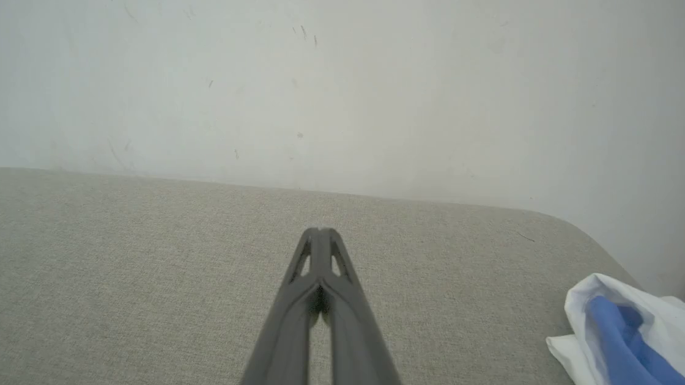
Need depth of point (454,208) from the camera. The z-distance from the camera to point (454,208) is 444 mm.
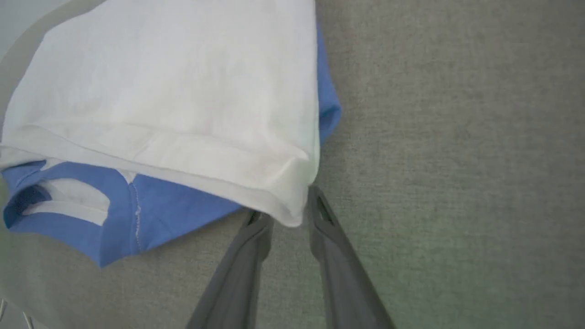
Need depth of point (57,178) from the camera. The z-distance from the camera to point (57,178) is 158 mm.
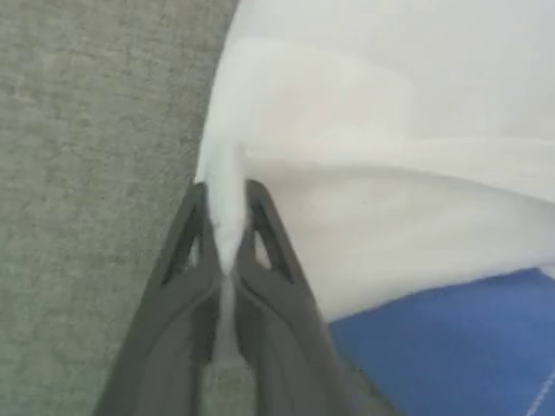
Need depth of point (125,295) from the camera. The z-distance from the camera to point (125,295) is 108 mm.
